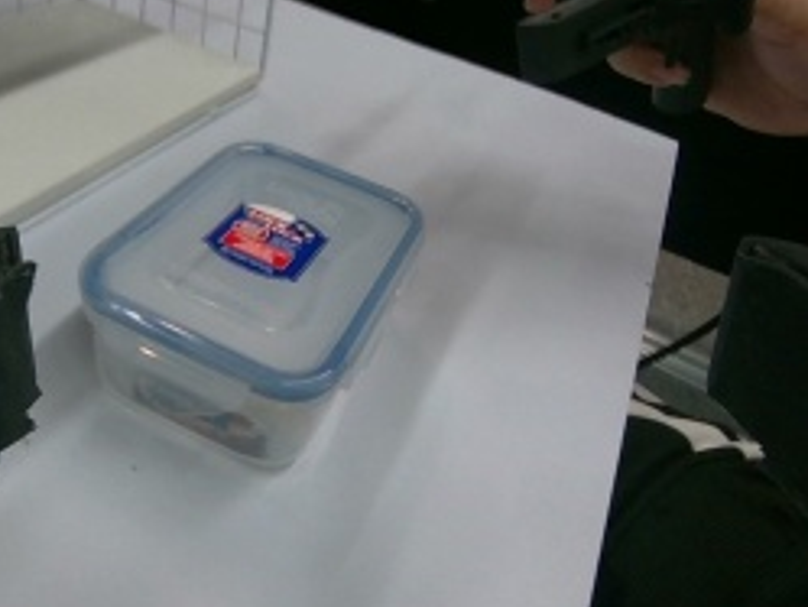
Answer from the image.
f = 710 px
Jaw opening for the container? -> ~3.7 in
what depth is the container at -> ~9.1 in
